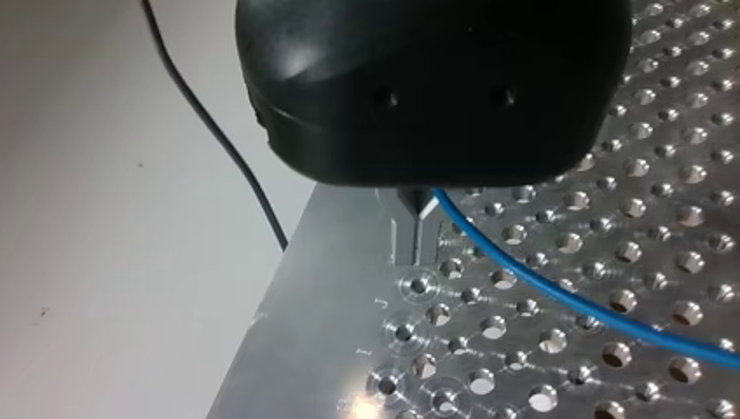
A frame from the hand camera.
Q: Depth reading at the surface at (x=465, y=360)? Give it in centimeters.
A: About 18.7 centimeters
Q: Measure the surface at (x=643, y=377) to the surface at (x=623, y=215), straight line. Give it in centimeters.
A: About 6.2 centimeters
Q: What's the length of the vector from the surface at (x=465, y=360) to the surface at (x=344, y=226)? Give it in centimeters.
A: About 7.8 centimeters
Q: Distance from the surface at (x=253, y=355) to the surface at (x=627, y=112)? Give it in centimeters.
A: About 18.5 centimeters
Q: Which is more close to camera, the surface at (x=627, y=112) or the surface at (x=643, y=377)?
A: The surface at (x=643, y=377)
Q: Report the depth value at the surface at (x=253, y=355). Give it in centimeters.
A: About 20.5 centimeters
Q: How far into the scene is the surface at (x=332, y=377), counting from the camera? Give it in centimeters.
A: About 19.3 centimeters
